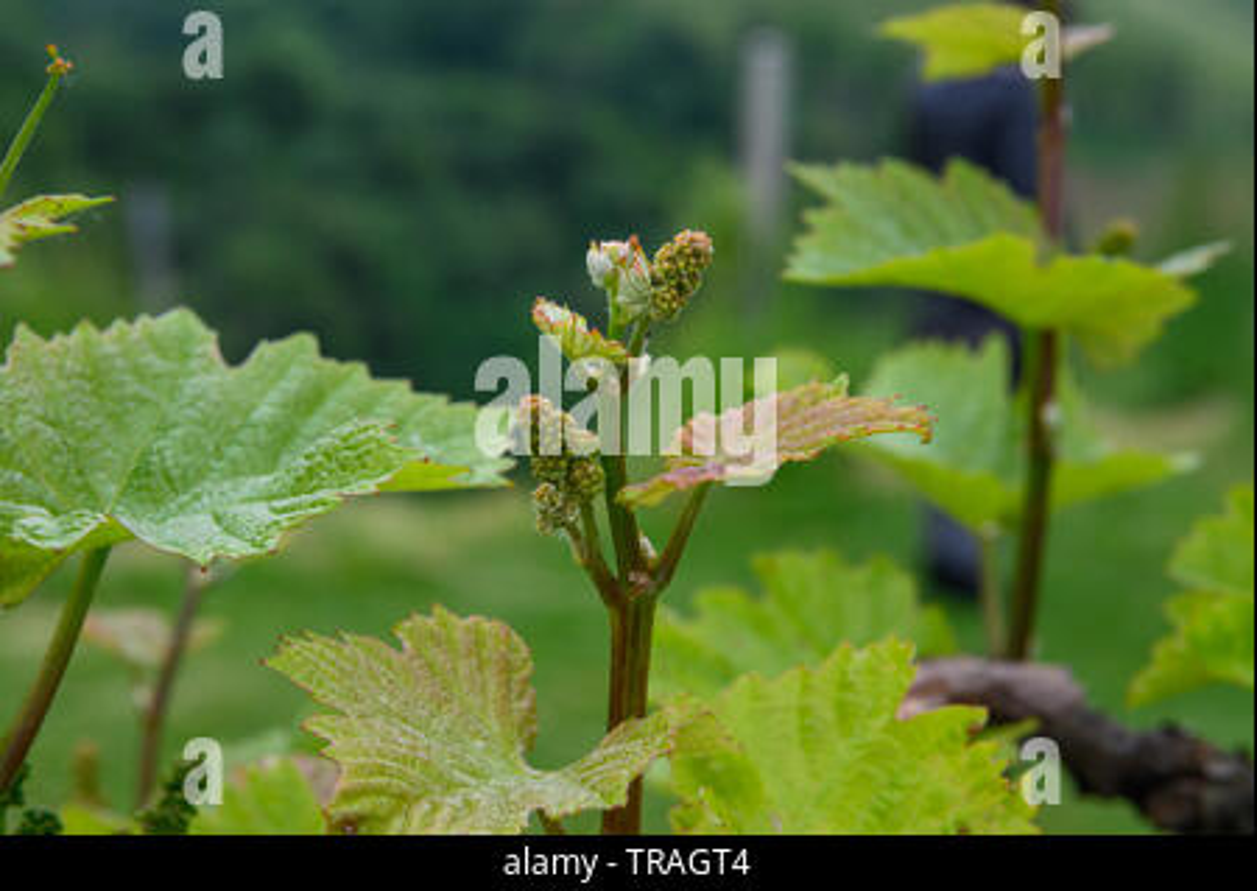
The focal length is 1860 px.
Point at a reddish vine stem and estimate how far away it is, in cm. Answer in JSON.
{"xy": [635, 601], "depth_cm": 35.3}
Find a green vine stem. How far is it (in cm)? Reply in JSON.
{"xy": [166, 685], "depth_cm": 53.8}
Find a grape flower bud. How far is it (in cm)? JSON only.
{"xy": [560, 465], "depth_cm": 32.8}
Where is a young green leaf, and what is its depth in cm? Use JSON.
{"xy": [976, 255], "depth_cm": 47.7}
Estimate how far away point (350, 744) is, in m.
0.34
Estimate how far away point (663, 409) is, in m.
0.38
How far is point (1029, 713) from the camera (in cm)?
47.9
